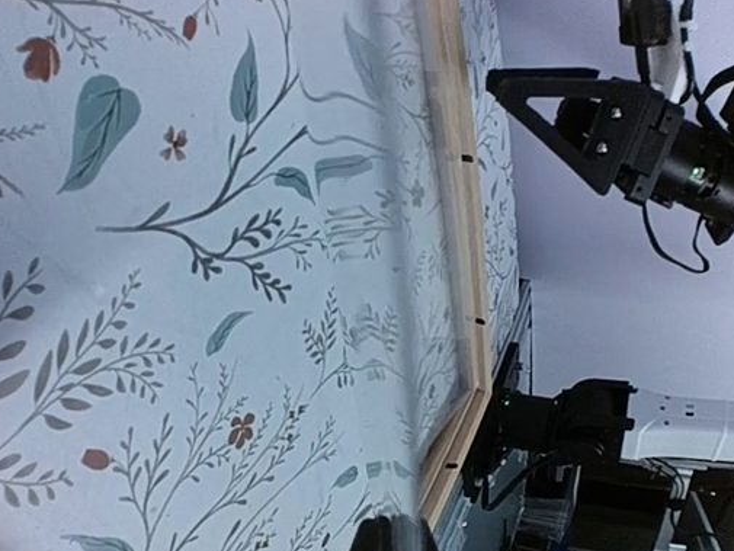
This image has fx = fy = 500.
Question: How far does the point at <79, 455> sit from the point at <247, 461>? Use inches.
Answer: 2.9

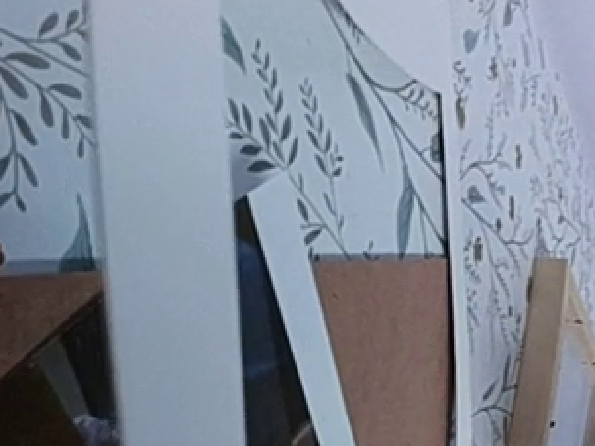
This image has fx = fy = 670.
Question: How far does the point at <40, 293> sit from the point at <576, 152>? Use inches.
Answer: 23.9

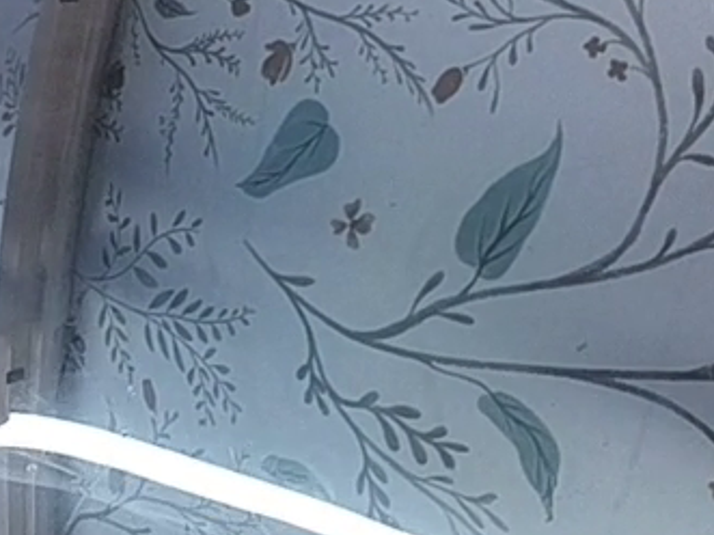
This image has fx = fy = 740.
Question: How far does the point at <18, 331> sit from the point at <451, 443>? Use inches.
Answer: 6.0

